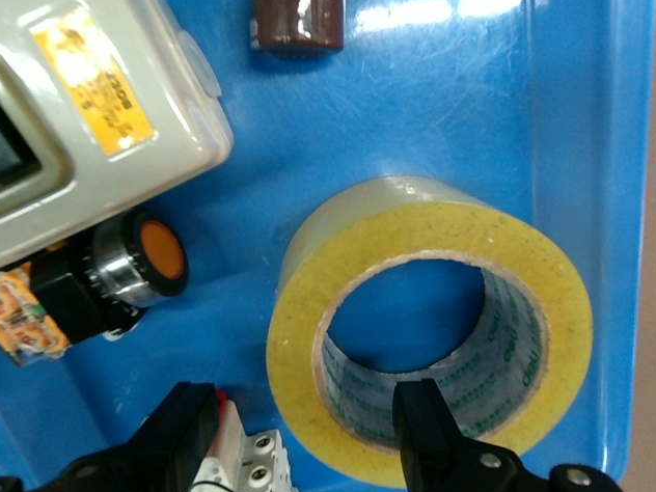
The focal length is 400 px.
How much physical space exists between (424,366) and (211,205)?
122mm

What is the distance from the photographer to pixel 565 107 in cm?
14.2

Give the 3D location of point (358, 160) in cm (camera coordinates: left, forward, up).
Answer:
(-1.2, 15.7, 3.3)

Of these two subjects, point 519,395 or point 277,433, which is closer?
point 519,395

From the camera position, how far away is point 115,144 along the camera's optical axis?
4.05 inches

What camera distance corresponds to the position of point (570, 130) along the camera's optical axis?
0.143m

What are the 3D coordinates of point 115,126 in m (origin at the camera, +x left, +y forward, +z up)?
(0.053, 0.101, 0.030)

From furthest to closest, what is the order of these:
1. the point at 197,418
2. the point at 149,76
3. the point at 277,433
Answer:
the point at 277,433 > the point at 197,418 > the point at 149,76

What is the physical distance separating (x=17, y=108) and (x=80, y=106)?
0.014 metres

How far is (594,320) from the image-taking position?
0.517ft

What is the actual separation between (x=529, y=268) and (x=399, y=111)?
73 millimetres

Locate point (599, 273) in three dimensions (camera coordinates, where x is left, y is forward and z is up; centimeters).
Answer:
(-10.2, 14.9, -1.0)

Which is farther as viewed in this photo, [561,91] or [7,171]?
[561,91]

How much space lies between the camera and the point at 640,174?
5.29 inches

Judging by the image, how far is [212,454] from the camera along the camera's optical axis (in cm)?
16.1

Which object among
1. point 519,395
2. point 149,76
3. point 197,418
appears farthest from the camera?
point 519,395

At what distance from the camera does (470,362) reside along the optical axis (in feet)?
0.578

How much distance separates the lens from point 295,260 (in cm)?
13.3

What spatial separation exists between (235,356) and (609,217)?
0.526 feet

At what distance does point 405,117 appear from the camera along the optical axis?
15.2 centimetres

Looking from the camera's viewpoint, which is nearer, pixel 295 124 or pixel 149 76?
pixel 149 76

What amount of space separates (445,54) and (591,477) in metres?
0.135

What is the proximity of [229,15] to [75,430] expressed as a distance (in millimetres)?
185
